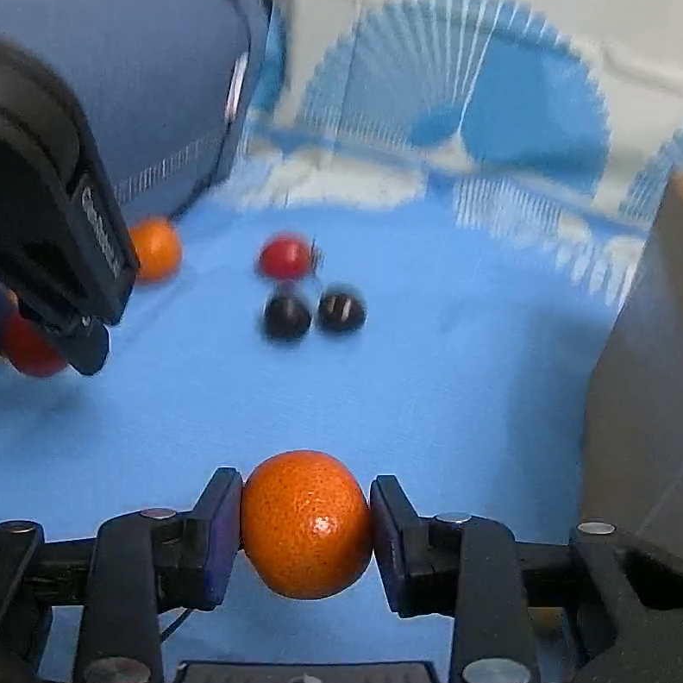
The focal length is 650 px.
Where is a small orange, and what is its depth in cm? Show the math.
Pixel: (163, 258)
Edge pixels: (152, 218), (162, 280)
Apparent size = √((162 − 152)² + (280 − 218)²) = 63 px
Real size ≈ 3.8 cm
Depth = focal length × real size / apparent size = 650 × 3.8 / 63 = 39.2 cm
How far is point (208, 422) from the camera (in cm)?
30.2
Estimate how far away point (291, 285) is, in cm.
40.4
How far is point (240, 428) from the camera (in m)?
0.301
